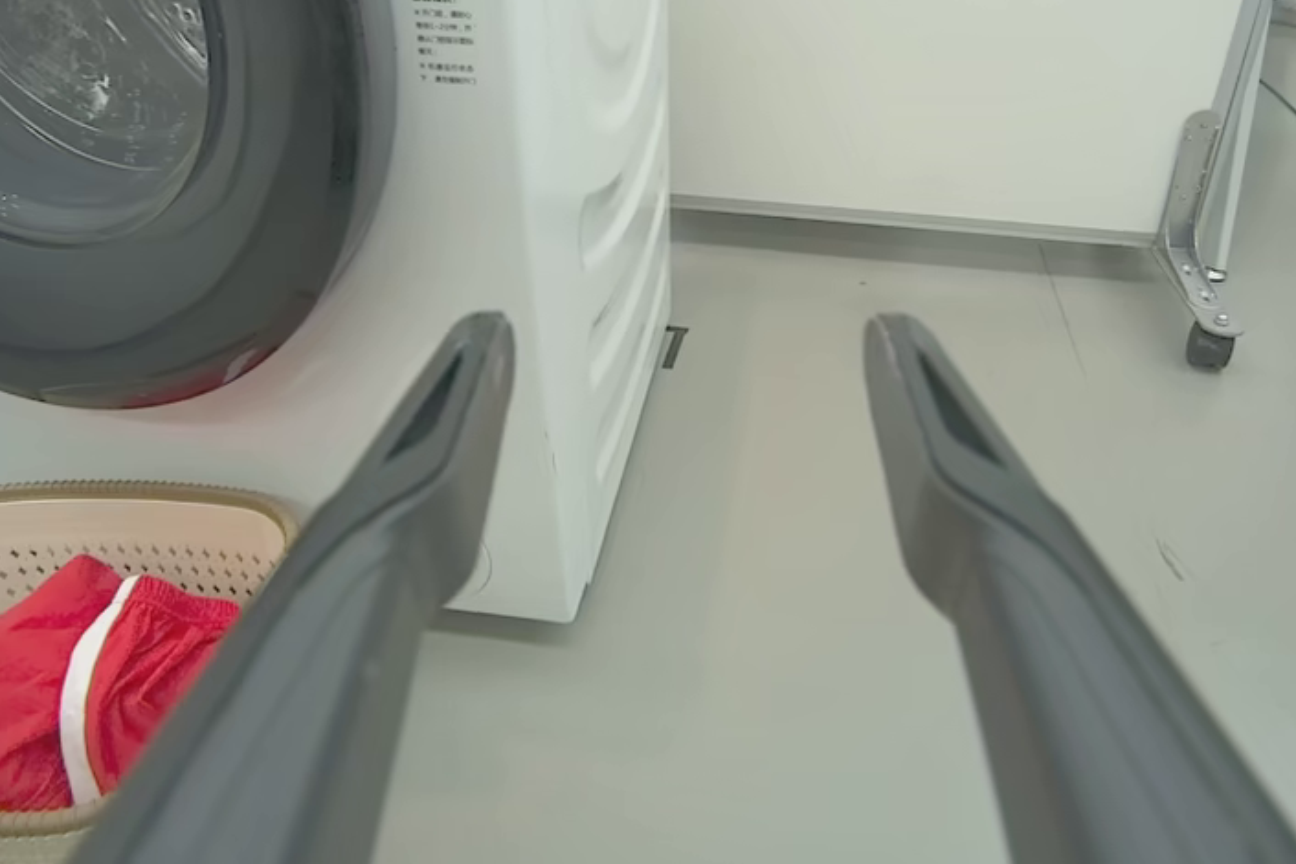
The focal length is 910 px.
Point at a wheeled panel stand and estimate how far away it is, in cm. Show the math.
Position in the image: (1212, 334)
Opposite edges: (1183, 129), (1204, 368)
Span in pixels = √((1204 - 1183)² + (368 - 129)²) = 240 px
Real span ≈ 24.5 cm
Depth = focal length · real span / span in pixels = 910 · 24.5 / 240 = 92.9 cm
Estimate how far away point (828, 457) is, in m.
0.80
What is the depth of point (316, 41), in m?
0.38
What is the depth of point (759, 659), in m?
0.62
